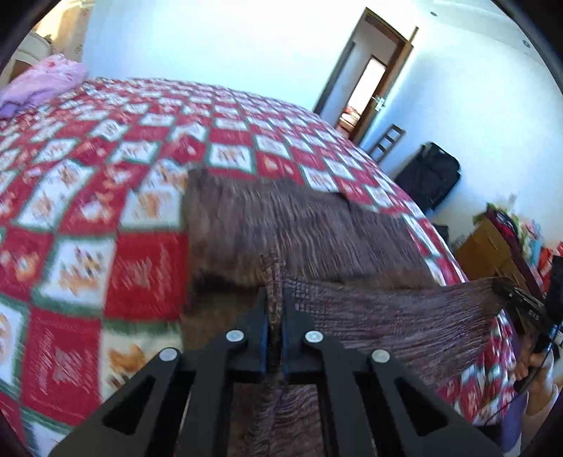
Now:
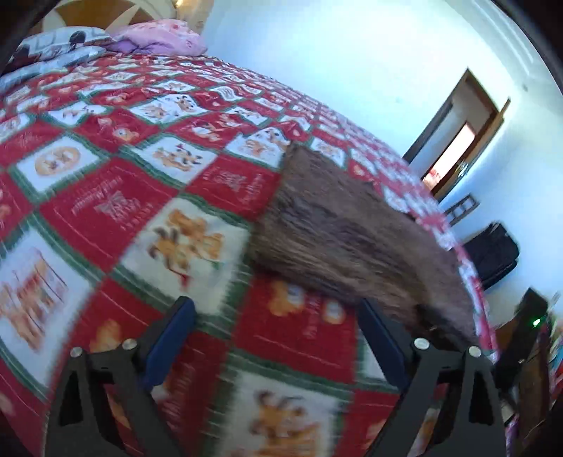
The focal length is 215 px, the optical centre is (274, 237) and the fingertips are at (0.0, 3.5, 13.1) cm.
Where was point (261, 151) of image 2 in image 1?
[157, 205]
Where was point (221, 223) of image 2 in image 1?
[152, 341]
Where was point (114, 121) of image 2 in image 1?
[12, 252]
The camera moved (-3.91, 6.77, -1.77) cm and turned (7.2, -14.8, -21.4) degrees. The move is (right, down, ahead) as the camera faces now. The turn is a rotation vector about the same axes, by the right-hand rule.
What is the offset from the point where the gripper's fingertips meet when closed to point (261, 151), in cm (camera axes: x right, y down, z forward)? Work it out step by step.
In image 1: (157, 205)
Lens distortion: large, but it mostly cancels out here
With the camera's turn undone = (157, 205) rotated by (-7.2, 14.8, 21.4) degrees = (234, 207)
Disparity in y = 207 - 151 = 56 px
Pixels from centre = 207 - 237 = -30 px
Depth = (focal length * move down - pixels from centre * move ahead) / disparity = (215 * 6.77 - (-30) * (-1.77)) / 56 = (1455.55 - 53.1) / 56 = 1402.45 / 56 = 25.0 cm
Right of the camera ≈ -1.7 cm
Down from the camera ≈ -10.6 cm
Offset = (right, down, depth) - fingertips = (-1.7, -10.6, 25.0) - (0.0, 3.5, 13.1) = (-1.7, -14.1, 11.9) cm
Between the fingers? no
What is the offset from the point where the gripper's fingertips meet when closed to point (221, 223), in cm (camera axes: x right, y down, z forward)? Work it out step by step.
In image 1: (152, 341)
Lens distortion: too large to triangulate
Depth by eye ≈ 15.0 cm
Right of the camera = (x - centre x) * depth / focal length = (221 - 274) * 15.0 / 215 = -3.7 cm
Down from the camera = (y - centre y) * depth / focal length = (223 - 237) * 15.0 / 215 = -1.0 cm
Offset = (right, down, depth) - fingertips = (-3.7, -1.0, 15.0) - (0.0, 3.5, 13.1) = (-3.7, -4.5, 1.9) cm
Between the fingers? no
